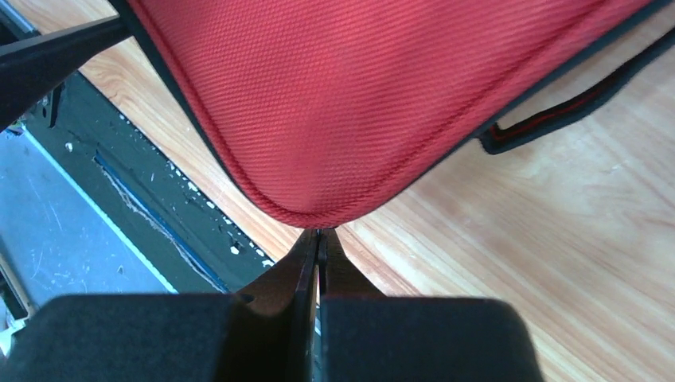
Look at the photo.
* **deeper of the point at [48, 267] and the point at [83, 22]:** The point at [48, 267].
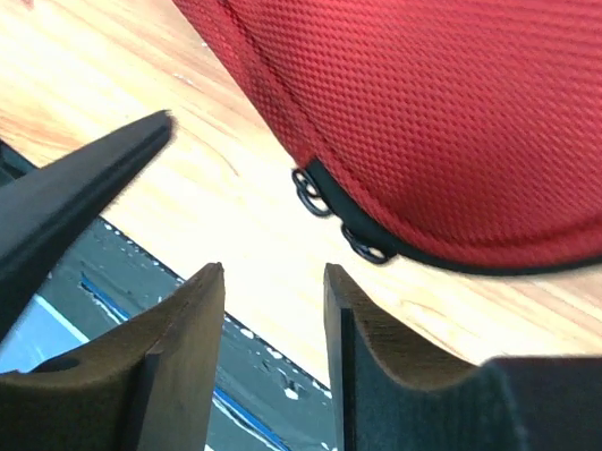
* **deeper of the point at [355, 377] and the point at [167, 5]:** The point at [167, 5].
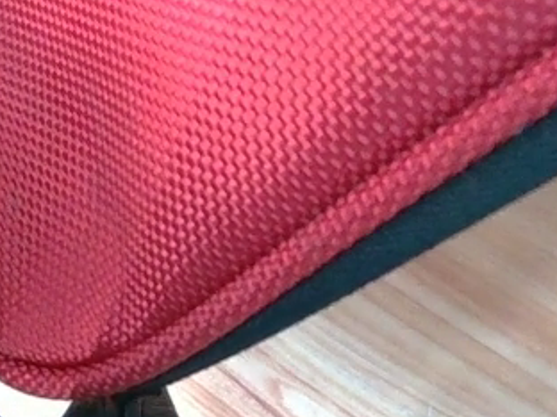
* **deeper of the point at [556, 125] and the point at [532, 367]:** The point at [532, 367].
